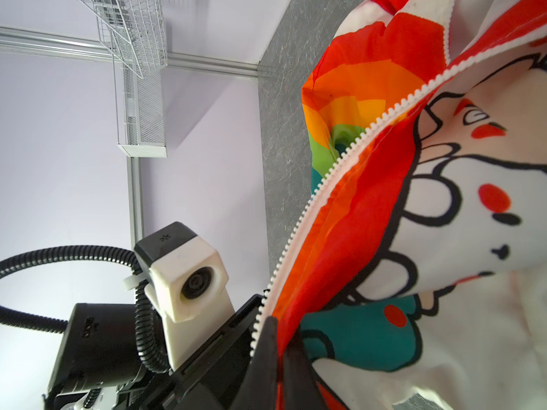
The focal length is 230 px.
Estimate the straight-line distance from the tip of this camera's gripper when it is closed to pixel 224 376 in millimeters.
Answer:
76

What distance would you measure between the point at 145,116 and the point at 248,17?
34.7 centimetres

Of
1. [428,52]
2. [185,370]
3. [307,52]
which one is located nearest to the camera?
[185,370]

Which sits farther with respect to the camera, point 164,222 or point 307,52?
point 164,222

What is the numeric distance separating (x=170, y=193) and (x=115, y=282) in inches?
10.92

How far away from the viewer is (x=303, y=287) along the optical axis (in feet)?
0.258

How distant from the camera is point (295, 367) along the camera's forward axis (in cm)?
6.8

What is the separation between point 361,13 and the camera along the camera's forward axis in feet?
0.799

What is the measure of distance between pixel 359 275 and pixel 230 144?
0.741m

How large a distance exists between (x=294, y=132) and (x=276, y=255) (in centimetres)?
34.2

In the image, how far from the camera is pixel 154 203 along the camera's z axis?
70.1 cm

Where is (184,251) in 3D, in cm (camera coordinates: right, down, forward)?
(-4.9, 2.4, 12.9)

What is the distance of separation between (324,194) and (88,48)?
33.95 inches

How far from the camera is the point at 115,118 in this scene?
2.213 ft

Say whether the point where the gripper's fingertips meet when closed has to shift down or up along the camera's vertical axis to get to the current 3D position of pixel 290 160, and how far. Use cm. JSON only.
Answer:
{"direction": "up", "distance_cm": 14.9}

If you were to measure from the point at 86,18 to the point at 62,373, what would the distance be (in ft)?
2.380

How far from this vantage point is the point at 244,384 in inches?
2.53

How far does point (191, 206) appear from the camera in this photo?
28.88 inches

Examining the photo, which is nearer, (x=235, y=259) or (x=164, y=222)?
(x=164, y=222)

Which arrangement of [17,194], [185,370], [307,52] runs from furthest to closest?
[17,194]
[307,52]
[185,370]

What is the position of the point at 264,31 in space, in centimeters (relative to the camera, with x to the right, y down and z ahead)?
(-2.3, -44.8, 62.1)

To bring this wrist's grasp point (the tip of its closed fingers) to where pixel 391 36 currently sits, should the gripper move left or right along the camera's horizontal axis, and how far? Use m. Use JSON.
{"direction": "right", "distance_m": 0.111}

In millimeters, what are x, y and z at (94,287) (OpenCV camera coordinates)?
(-496, 212, 655)

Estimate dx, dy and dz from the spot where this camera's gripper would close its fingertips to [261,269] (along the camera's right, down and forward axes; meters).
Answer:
(-0.041, 0.158, 0.704)

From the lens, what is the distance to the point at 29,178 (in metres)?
0.614

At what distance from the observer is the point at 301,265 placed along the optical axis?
3.23 inches

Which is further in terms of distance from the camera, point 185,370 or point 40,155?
point 40,155
